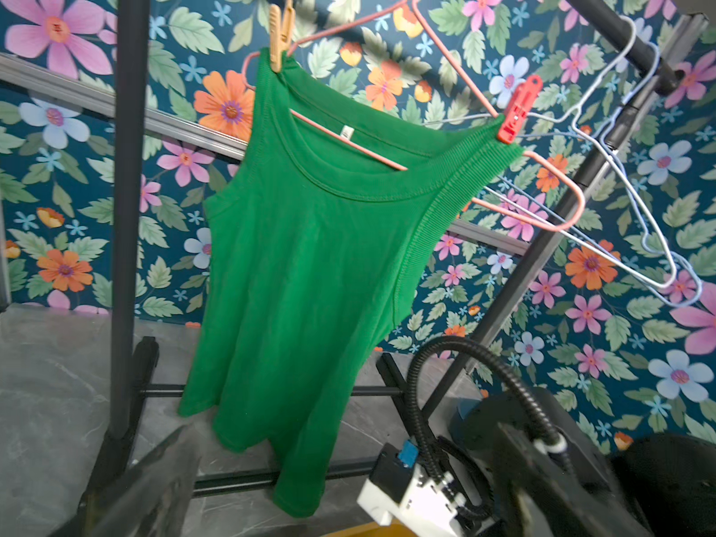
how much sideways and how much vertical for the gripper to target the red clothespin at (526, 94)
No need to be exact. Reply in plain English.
Go 13 cm right and 10 cm up.
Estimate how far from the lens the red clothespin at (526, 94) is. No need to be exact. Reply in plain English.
Roughly 22 cm.
